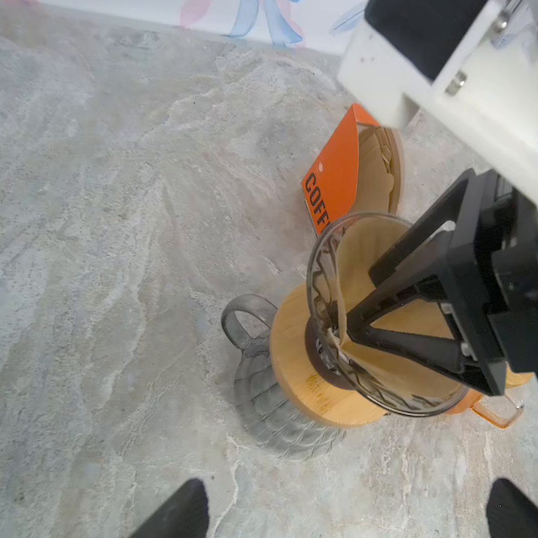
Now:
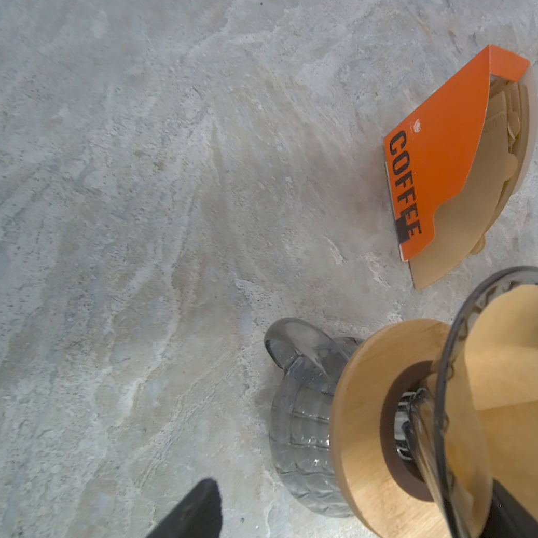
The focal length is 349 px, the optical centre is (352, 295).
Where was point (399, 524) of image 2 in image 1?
[318, 403]
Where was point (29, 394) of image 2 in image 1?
[26, 388]
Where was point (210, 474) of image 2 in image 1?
[182, 441]
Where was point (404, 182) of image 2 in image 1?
[319, 209]
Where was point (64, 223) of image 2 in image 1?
[50, 262]
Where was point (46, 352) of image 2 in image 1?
[39, 356]
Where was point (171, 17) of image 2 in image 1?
[126, 118]
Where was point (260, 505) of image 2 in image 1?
[227, 465]
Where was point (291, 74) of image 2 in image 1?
[222, 146]
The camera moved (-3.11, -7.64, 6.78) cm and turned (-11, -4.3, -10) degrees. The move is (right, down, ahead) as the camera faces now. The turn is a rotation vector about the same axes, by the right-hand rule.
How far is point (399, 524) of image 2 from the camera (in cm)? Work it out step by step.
In image 1: (318, 403)
Lens distortion: small, but non-square pixels can throw off triangulation
Estimated depth ~ 15.2 cm
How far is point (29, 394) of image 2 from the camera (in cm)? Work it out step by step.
In image 1: (26, 388)
Lens distortion: small, but non-square pixels can throw off triangulation
Estimated depth ~ 18.9 cm
